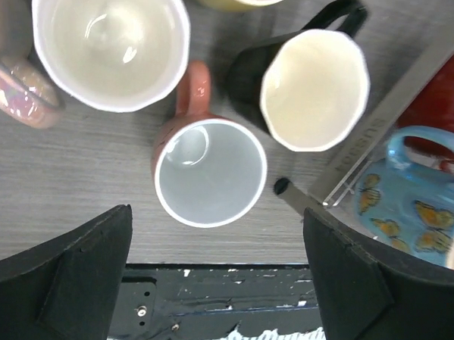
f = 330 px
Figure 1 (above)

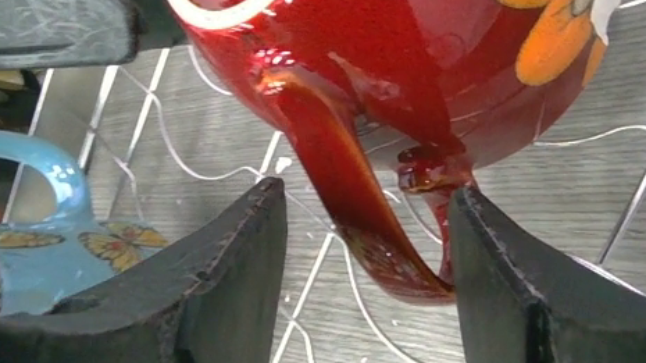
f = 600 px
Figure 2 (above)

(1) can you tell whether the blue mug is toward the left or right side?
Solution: left
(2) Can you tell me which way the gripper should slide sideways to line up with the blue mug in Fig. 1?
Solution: right
